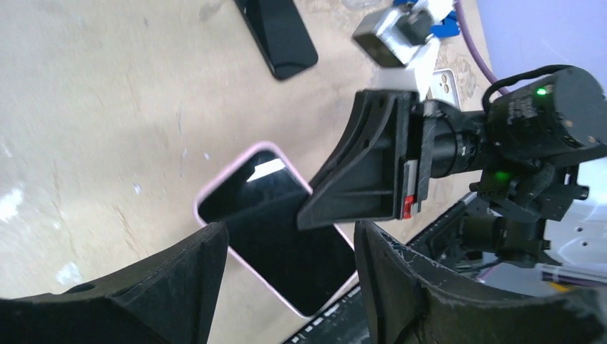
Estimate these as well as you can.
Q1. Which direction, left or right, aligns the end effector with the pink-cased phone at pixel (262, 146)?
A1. left

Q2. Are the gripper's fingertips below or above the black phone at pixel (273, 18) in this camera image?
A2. below

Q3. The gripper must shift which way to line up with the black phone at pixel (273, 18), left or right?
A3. left

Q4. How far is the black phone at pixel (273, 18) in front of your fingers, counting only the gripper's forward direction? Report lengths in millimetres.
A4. approximately 292 millimetres

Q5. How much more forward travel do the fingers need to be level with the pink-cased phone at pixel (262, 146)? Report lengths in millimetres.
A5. approximately 77 millimetres

